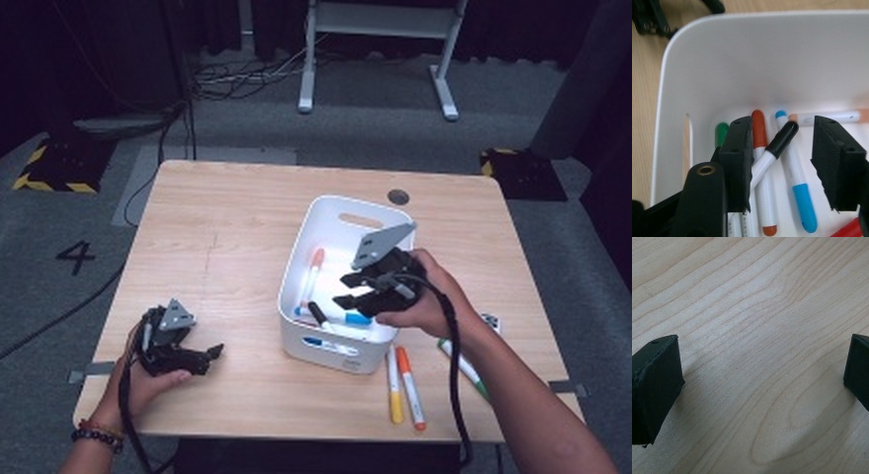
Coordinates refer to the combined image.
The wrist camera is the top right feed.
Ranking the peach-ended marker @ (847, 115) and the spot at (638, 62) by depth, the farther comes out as the spot at (638, 62).
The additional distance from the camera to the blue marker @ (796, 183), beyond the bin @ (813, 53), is 4.6 cm.
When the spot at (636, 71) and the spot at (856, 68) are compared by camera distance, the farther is the spot at (636, 71).
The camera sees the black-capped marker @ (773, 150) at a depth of 22.9 cm.
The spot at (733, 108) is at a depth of 24.9 cm.
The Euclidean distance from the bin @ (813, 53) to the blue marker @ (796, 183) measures 13.2 cm.
